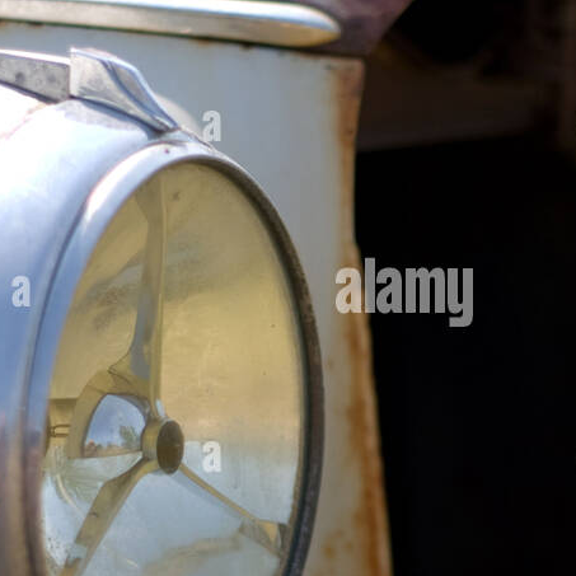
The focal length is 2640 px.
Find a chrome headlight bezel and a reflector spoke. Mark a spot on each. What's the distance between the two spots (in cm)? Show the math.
Chrome headlight bezel: pixel (8, 438), depth ≈ 79.4 cm
Reflector spoke: pixel (150, 295), depth ≈ 85.8 cm
Difference across the image ≈ 5.7 cm
Depth difference = 85.8 - 79.4 = 6.4 cm
Distance = √(difference across the image² + depth difference²) = √(5.7² + 6.4²) = 8.6 cm
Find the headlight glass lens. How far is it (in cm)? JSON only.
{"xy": [172, 449], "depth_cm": 85.9}
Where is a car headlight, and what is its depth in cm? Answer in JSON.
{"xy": [111, 444], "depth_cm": 84.1}
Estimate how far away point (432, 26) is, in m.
1.261
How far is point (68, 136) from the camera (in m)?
0.847
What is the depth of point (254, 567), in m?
0.898
